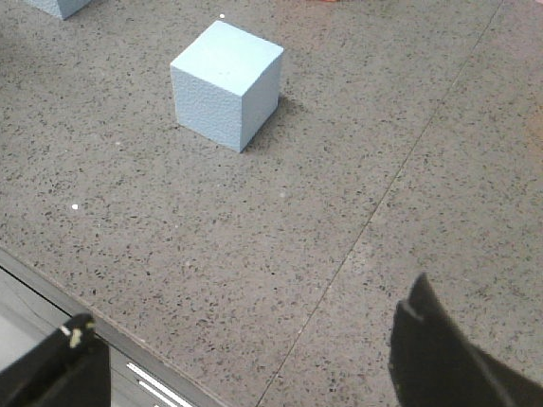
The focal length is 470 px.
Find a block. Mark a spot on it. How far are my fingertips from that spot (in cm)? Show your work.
Where the fingertips would meet: at (248, 344), depth ≈ 11.7 cm
Block: at (226, 76), depth ≈ 32.0 cm
Forward = object depth - fingertip depth = 32.0 - 11.7 = 20.3 cm
Right of the fingertips ≈ -1.0 cm
Down from the fingertips ≈ -12.8 cm
Total distance = √(forward² + right² + down²) = √(20.3² + (-1.0)² + (-12.8)²) = 24.0 cm
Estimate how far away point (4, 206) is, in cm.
32.8
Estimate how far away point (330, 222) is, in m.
0.33
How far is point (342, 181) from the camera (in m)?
0.35
